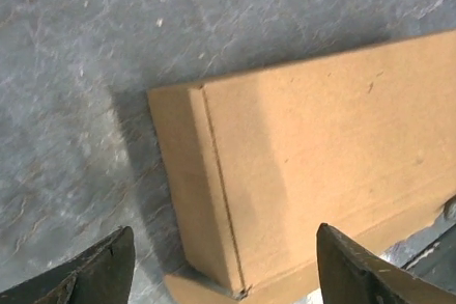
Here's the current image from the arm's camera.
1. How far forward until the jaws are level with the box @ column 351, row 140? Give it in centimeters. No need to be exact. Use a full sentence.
The remaining forward travel before the fingers are even with the box @ column 351, row 140 is 6 centimeters.
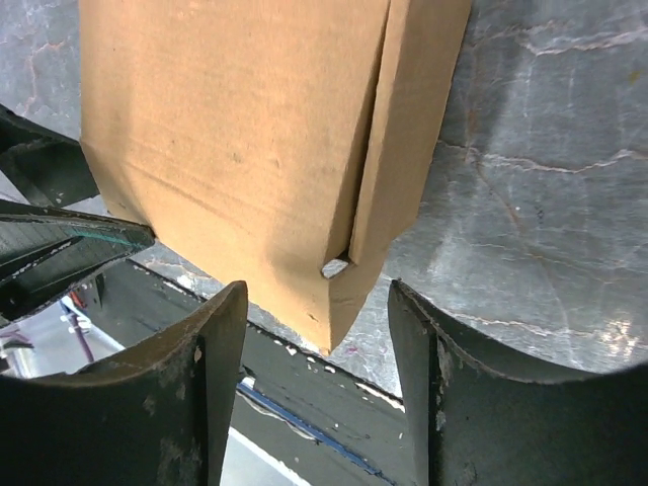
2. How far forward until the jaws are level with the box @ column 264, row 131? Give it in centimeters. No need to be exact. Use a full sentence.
The remaining forward travel before the fingers are even with the box @ column 264, row 131 is 3 centimeters.
